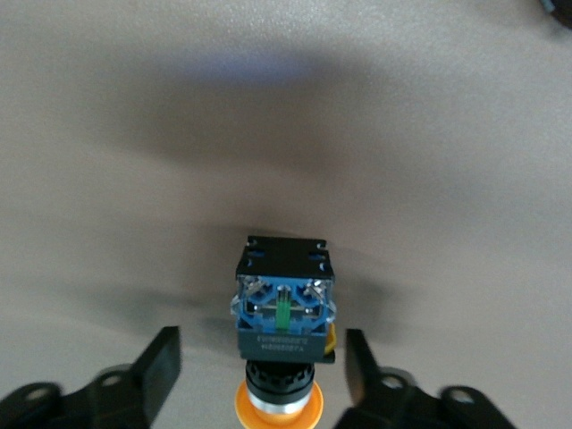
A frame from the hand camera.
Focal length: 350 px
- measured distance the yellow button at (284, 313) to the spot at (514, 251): 3.9 inches
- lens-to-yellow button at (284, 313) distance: 4.8 inches
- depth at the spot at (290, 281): 4.6 inches
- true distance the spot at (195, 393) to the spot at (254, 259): 4.0 inches
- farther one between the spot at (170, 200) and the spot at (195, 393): the spot at (195, 393)
